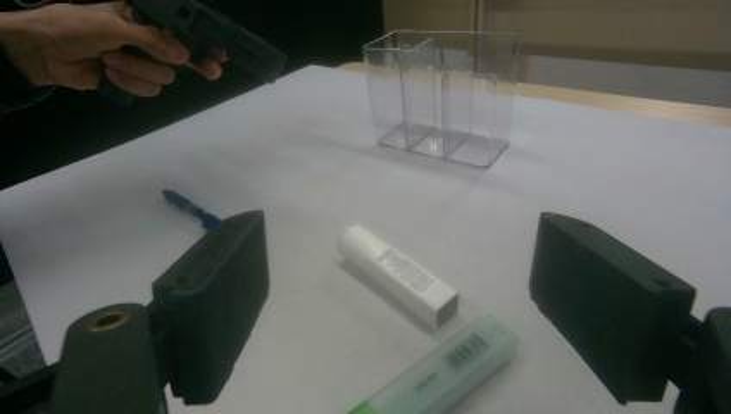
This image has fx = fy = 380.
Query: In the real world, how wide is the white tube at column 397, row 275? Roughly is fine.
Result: about 2 centimeters
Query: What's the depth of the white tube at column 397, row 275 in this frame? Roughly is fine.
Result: about 22 centimeters
